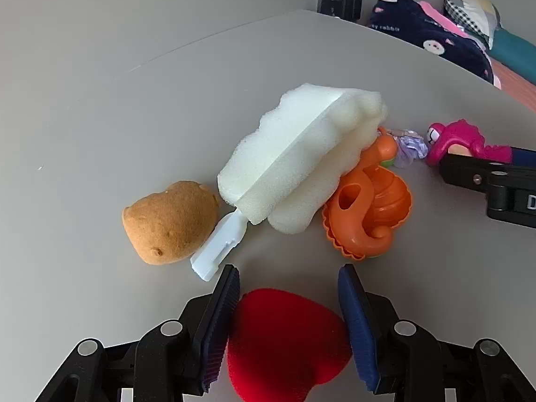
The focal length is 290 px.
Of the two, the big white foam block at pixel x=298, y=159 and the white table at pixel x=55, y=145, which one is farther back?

white table

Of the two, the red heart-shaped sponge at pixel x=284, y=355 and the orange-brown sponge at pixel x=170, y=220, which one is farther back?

orange-brown sponge

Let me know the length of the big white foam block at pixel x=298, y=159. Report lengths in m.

0.08

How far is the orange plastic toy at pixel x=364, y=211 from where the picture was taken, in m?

0.13

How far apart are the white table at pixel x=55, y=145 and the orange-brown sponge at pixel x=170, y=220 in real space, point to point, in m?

0.17

